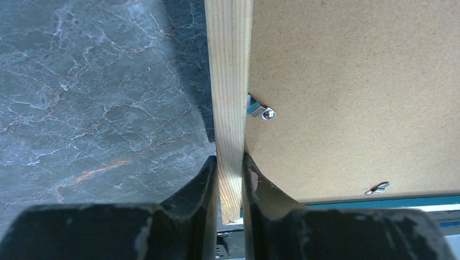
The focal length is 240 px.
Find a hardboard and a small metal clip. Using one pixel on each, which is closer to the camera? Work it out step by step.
Hardboard: at (355, 65), depth ≈ 10.6 cm
Small metal clip: at (379, 188), depth ≈ 19.8 cm
Compare the depths: 10.6 < 19.8
Answer: hardboard
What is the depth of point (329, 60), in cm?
10.3
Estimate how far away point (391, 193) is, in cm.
20.7
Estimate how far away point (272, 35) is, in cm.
9.4
